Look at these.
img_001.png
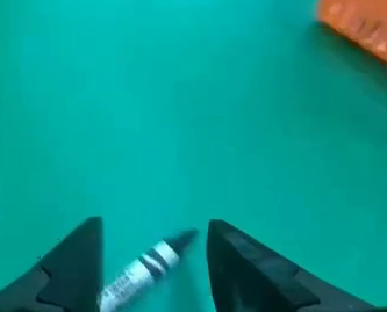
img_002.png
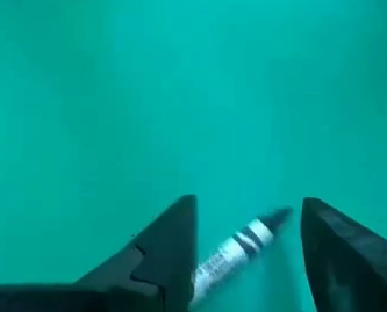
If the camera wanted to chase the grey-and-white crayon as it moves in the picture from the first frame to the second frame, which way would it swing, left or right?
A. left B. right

B.

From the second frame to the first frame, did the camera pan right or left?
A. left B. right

B.

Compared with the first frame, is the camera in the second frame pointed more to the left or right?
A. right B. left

B.

